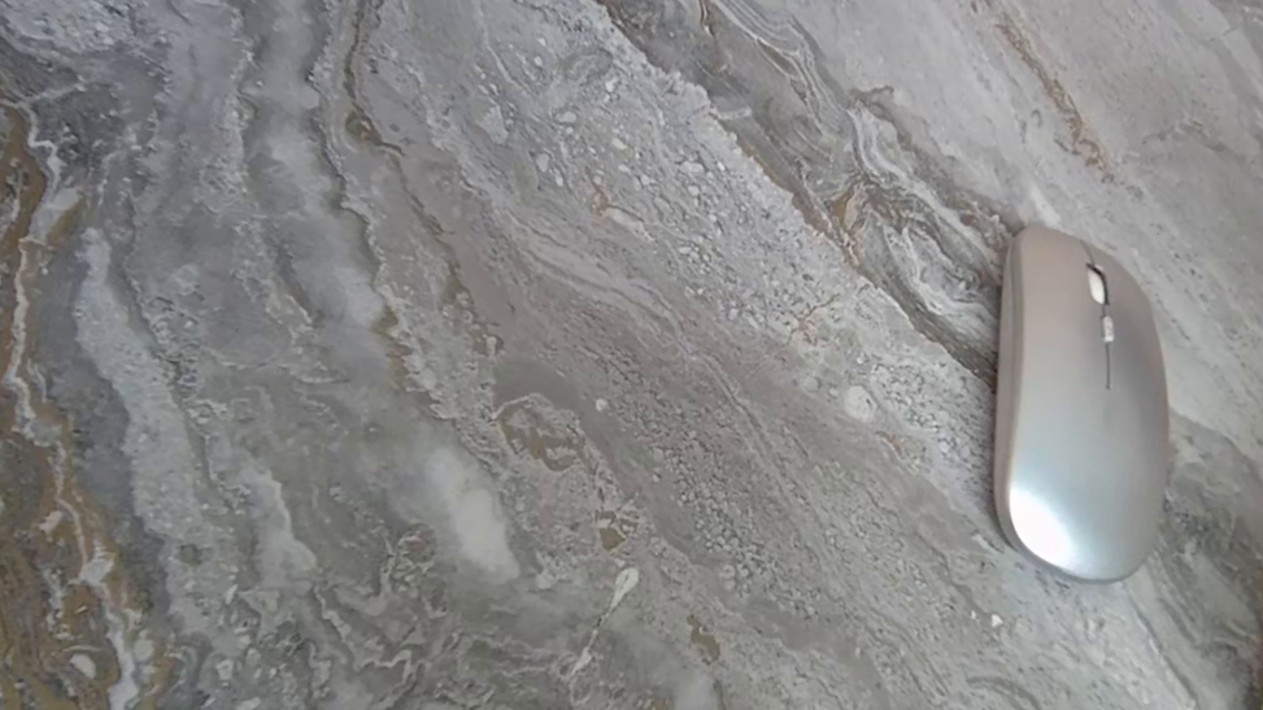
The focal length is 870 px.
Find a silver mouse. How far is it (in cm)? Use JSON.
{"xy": [1080, 471], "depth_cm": 24.9}
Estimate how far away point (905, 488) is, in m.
0.251
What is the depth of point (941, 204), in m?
0.292
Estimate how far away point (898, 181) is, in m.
0.288
